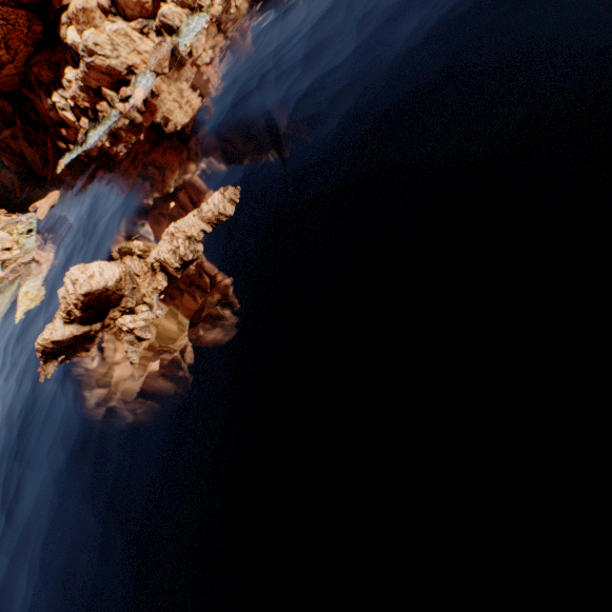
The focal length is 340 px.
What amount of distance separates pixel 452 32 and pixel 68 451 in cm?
2355

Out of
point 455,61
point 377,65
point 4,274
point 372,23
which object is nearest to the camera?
point 455,61

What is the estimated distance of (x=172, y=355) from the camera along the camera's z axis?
13.9 metres

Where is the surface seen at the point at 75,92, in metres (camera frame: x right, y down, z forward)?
(-30.67, -28.41, 44.43)

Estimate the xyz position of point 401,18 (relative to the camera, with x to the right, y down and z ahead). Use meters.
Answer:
(4.09, -12.30, 14.43)

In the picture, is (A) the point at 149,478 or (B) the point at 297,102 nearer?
(A) the point at 149,478

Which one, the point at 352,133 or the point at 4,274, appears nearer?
the point at 352,133

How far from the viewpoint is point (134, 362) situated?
15.3 metres

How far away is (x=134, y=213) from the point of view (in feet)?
79.2

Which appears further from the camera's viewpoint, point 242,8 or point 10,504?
point 242,8

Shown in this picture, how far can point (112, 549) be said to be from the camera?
37.2 feet

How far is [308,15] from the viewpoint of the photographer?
20.6 m

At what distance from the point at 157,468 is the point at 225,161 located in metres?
15.4

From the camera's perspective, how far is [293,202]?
13.5 meters

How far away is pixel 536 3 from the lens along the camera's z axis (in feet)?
34.3

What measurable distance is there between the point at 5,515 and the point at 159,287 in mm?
13671

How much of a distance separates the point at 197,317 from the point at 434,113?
1143cm

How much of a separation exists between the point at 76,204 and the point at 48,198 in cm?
1353

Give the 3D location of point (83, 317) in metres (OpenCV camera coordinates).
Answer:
(-12.50, 0.64, 18.83)

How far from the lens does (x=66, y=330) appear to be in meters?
19.5

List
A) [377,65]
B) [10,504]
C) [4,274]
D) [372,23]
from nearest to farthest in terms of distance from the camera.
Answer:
[377,65] → [372,23] → [10,504] → [4,274]

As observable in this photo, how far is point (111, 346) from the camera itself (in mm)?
17618

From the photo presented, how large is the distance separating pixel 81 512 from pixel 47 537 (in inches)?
93.9
